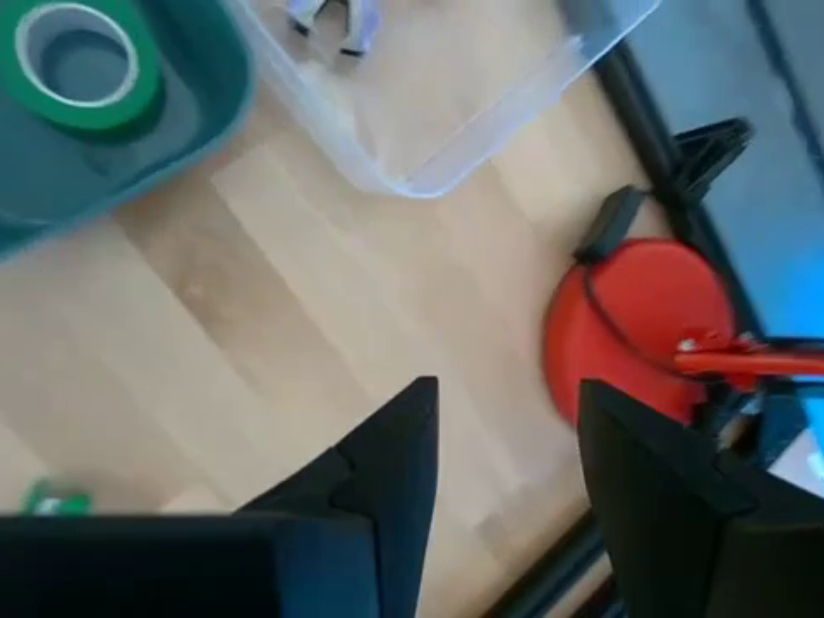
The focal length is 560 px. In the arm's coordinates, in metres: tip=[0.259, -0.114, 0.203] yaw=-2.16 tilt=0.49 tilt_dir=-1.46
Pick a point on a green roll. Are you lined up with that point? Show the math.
Green roll: pixel (83, 62)
Going straight down, the gripper lands at: (331, 321)
Gap right in the picture ≈ -0.116 m
Gap up in the picture ≈ 0.125 m
Picture right, in the arm's axes = (cos(yaw), sin(yaw)) = (cos(-2.16), sin(-2.16)) = (-0.556, -0.831)
Picture up, in the arm's axes = (-sin(yaw), cos(yaw)) = (0.831, -0.556)
Move = gap right × picture right + gap up × picture up = -0.116 × (-0.556, -0.831) + 0.125 × (0.831, -0.556) = (0.168, 0.027) m
Goal = tip + move = (0.259, -0.114) + (0.168, 0.027) = (0.427, -0.087) m
Length of the move = √(0.168² + 0.027²) = 0.170 m
Lined up (within 0.02 m)? 0.170 ≥ 0.02, so no
